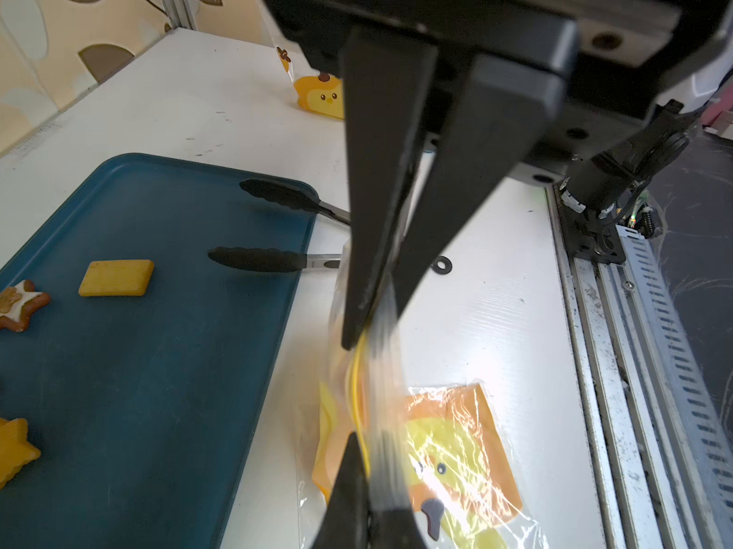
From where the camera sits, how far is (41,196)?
0.354 metres

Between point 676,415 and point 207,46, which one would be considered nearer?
point 676,415

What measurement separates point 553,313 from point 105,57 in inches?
30.03

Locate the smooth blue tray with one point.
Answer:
[145, 380]

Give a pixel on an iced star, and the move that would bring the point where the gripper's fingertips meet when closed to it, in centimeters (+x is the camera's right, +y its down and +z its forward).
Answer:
(13,307), offset (-30.5, -2.3, 17.1)

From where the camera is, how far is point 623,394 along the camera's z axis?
293 mm

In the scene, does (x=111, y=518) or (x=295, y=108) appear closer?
(x=111, y=518)

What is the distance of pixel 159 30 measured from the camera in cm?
59.8

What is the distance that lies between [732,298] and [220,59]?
82.5cm

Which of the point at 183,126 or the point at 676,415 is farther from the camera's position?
the point at 183,126

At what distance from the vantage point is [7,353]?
0.847 ft

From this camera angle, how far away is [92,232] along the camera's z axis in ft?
1.075

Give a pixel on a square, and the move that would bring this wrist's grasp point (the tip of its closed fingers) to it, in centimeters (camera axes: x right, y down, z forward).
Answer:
(116,277), offset (-23.8, -4.7, 19.6)

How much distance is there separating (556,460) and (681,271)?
30.5 cm

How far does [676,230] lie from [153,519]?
65.0cm

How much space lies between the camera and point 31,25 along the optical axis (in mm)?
411

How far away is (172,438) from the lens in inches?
9.35

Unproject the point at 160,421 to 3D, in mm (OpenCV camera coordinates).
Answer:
(-161, 108, 242)

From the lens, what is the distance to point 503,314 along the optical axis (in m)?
0.328

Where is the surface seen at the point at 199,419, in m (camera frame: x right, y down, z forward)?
(-0.133, 0.108, 0.246)
